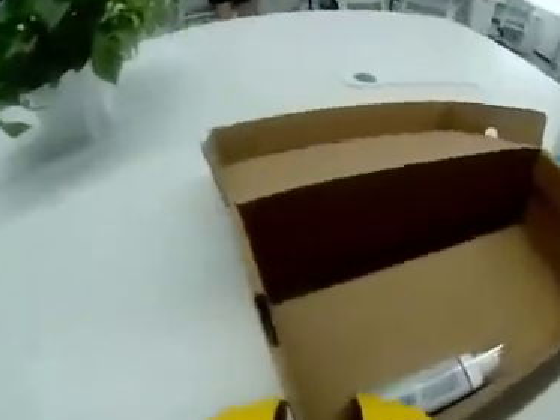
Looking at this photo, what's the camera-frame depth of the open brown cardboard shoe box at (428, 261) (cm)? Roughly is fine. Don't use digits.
twenty-five centimetres

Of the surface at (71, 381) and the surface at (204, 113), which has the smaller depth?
the surface at (71, 381)

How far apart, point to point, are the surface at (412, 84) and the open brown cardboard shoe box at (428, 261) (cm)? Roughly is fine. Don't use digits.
thirty-seven centimetres

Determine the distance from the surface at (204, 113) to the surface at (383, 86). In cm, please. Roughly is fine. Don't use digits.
twenty-nine centimetres

